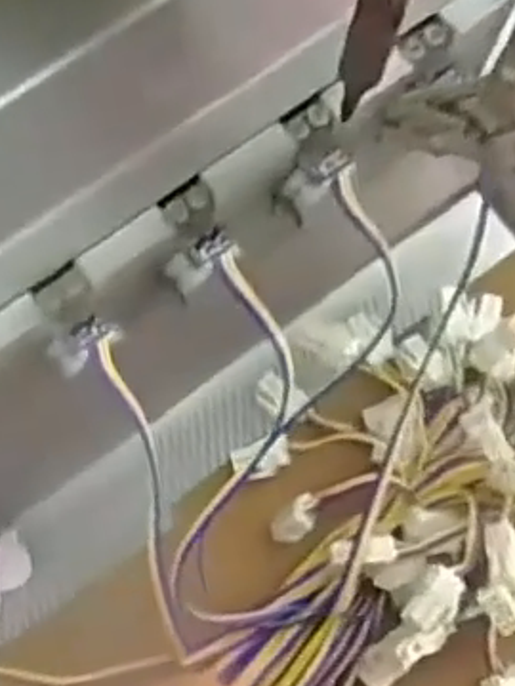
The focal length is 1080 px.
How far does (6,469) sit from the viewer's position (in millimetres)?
462

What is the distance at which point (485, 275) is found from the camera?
521mm

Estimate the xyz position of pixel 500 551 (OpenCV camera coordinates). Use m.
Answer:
(0.092, 0.080, 0.414)

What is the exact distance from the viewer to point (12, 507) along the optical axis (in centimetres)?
46.4

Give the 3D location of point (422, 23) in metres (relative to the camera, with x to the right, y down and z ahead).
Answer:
(0.047, -0.092, 0.349)

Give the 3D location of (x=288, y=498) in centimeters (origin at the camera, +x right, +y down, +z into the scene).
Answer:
(1.3, 6.6, 45.8)

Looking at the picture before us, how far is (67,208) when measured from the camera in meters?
0.321

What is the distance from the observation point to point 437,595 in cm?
40.2

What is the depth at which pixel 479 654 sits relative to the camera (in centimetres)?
44.9

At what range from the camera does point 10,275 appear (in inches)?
12.36

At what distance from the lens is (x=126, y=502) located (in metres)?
0.456

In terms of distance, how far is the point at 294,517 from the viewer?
452 mm
